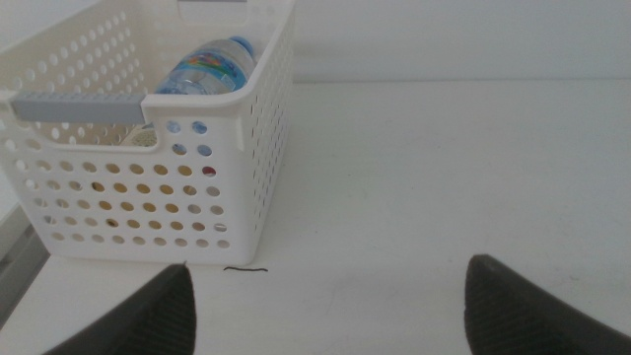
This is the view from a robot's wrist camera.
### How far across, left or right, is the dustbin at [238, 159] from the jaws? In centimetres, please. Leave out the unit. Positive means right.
-5.0

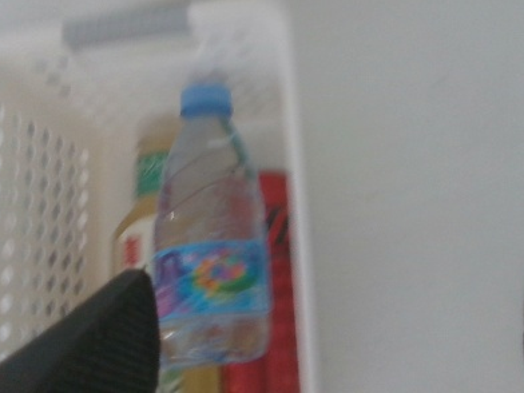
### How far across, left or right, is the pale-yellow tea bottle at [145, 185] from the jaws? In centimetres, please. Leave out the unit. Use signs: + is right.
-12.5

